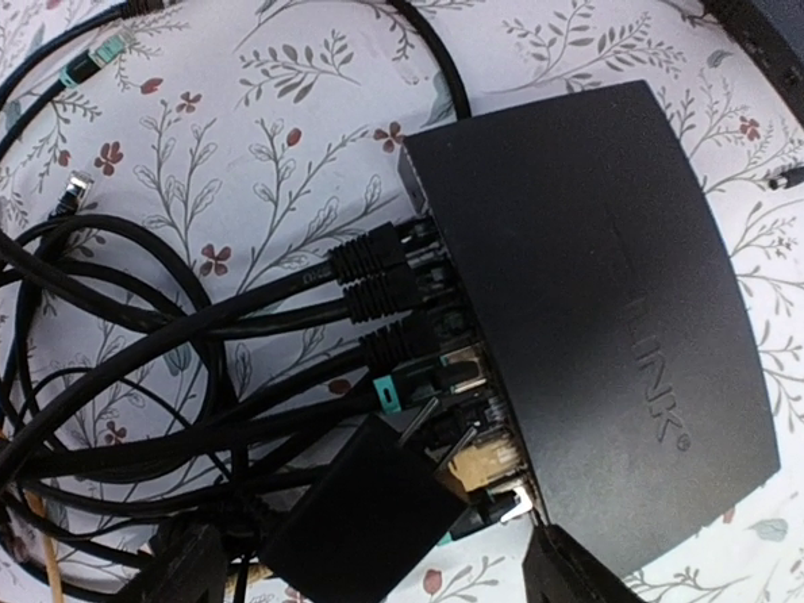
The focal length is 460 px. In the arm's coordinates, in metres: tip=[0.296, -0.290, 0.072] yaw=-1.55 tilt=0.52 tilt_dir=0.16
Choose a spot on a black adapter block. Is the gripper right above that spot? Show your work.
Black adapter block: at (366, 523)
Going straight down, the gripper lands at: (379, 530)
Error right in the image: about -0.003 m
Error up in the image: about 0.002 m
Image right, in the arm's axes = (cos(yaw), sin(yaw)) = (cos(-1.55), sin(-1.55)) = (0.021, -1.000)
Image up, in the arm's axes = (-sin(yaw), cos(yaw)) = (1.000, 0.021)
Move = error right * image right + error up * image up = -0.003 * (0.021, -1.000) + 0.002 * (1.000, 0.021) = (0.002, 0.003) m
Goal = tip + move = (0.296, -0.290) + (0.002, 0.003) = (0.298, -0.287) m
Distance to move = sqrt(0.002^2 + 0.003^2) = 0.004 m
Lined up (within 0.02 m)? 0.004 < 0.02, so yes
